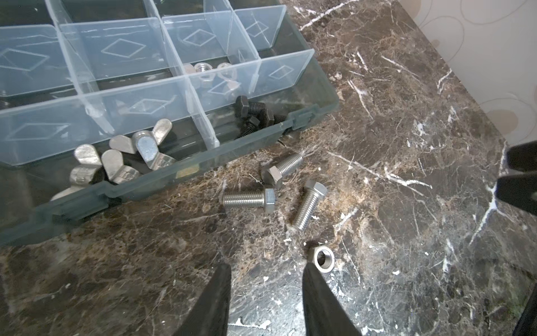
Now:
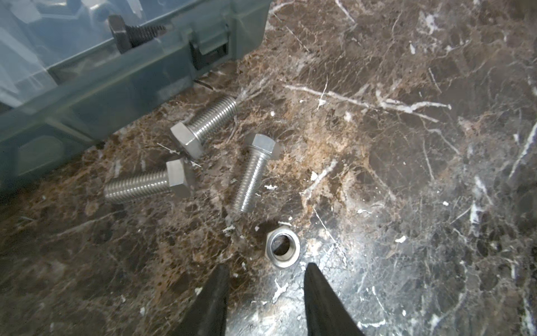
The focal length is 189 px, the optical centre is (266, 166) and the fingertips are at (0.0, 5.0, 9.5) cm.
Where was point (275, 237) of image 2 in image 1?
[319, 251]
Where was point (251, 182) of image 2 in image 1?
[307, 212]
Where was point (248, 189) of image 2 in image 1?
[305, 216]
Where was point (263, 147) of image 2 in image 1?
[319, 190]
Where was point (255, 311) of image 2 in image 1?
[300, 301]
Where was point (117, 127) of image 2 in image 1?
[230, 159]
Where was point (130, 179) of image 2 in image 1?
[240, 194]
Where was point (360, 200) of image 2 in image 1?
[371, 239]
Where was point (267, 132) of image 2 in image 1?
[315, 180]
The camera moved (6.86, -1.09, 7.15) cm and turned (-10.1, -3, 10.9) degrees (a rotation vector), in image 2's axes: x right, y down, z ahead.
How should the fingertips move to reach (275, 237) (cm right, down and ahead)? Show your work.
In image 1: (319, 251)
Lens distortion: small
Corrected for the turn = (319, 251) rotated by (10.1, 3, -10.9) degrees = (338, 203)
Disparity in x = 338 − 275 = 63 px
Pixels from centre = 338 − 266 = 72 px
Depth = (focal length × move right − pixels from centre × move ahead) ÷ disparity = (189 × 6.86 − 72 × 7.15) ÷ 63 = (1296.54 − 514.8) ÷ 63 = 781.74 ÷ 63 = 12.4 cm
Right of the camera ≈ 0.6 cm
Down from the camera ≈ 4.4 cm
From the fingertips = (right, down, depth) − fingertips = (0.6, 4.4, 12.4) − (0.0, 5.0, 9.5) = (0.6, -0.6, 2.9) cm
Would the fingertips close on that exact spot? no
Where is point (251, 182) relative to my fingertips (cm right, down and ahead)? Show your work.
In image 1: (307, 212)
Lens distortion: small
Corrected for the turn = (307, 212) rotated by (10.1, 3, -10.9) degrees = (321, 169)
Disparity in x = 321 − 251 = 70 px
Pixels from centre = 321 − 266 = 55 px
Depth = (focal length × move right − pixels from centre × move ahead) ÷ disparity = (189 × 6.86 − 55 × 7.15) ÷ 70 = (1296.54 − 393.25) ÷ 70 = 903.29 ÷ 70 = 12.9 cm
Right of the camera = (x − centre x) × depth ÷ focal length = (251 − 266) × 12.9 ÷ 189 = -1.0 cm
Down from the camera = (y − centre y) × depth ÷ focal length = (182 − 166) × 12.9 ÷ 189 = 1.1 cm
From the fingertips = (right, down, depth) − fingertips = (-1.0, 1.1, 12.9) − (0.0, 5.0, 9.5) = (-1.0, -3.9, 3.4) cm
Would the fingertips close on that exact spot? no
